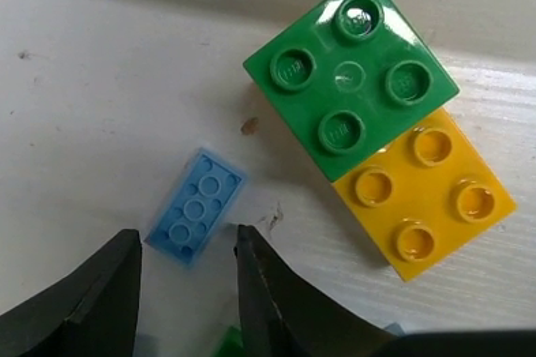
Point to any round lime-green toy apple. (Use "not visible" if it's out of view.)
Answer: not visible
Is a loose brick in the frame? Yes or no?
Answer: yes
